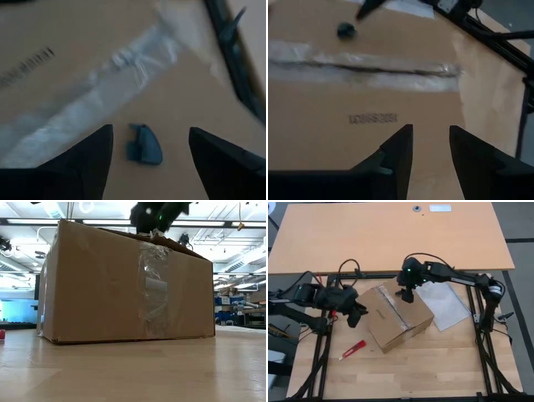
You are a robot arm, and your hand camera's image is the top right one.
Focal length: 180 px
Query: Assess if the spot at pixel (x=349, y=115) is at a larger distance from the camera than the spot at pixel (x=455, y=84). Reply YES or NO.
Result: NO
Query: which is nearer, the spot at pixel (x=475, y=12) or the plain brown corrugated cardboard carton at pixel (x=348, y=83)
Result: the plain brown corrugated cardboard carton at pixel (x=348, y=83)
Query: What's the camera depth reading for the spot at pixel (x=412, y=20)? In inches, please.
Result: roughly 14.0 inches
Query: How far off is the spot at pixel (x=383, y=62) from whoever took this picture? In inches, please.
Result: roughly 11.5 inches
